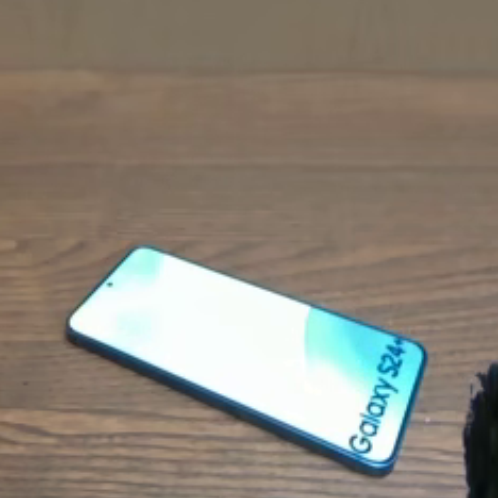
Q: How long is the phone in actual size? Measure in inches. Format: JSON
A: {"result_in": 6.1}
